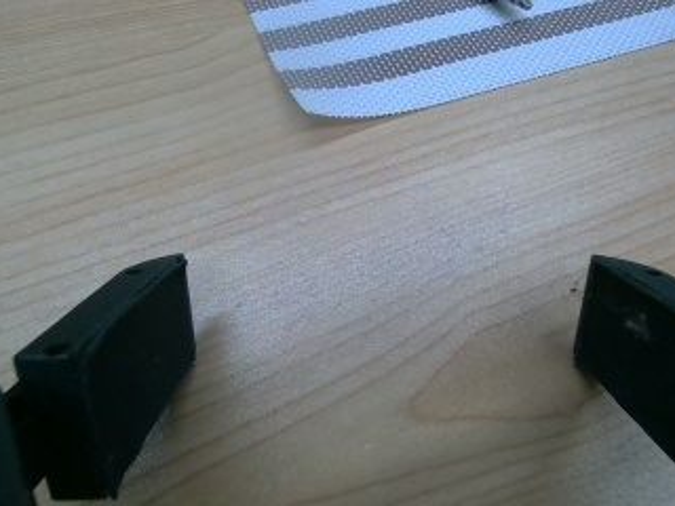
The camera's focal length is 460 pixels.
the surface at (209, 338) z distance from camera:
10.3 centimeters
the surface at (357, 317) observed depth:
10.5 centimeters
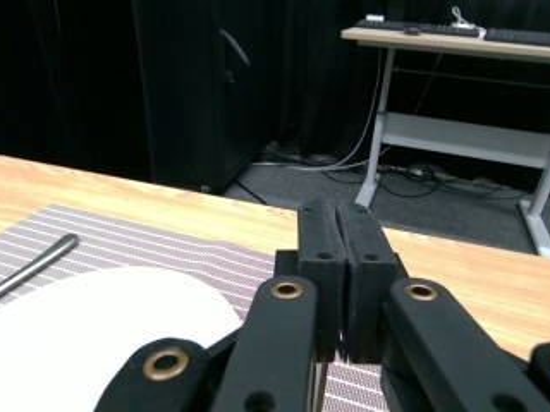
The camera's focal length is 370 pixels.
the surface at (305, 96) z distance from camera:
198.1 centimeters
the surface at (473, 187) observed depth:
179.6 centimeters
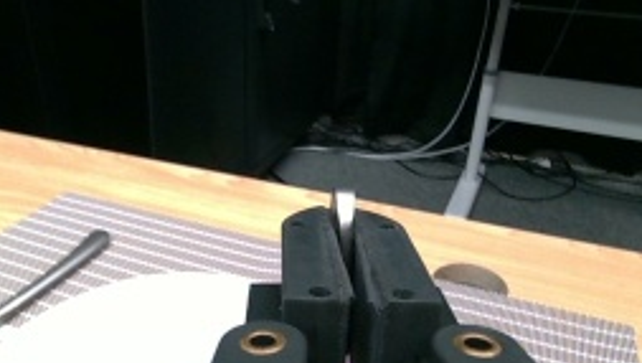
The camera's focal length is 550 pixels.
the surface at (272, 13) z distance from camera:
157.1 centimeters
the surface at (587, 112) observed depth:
160.7 centimeters
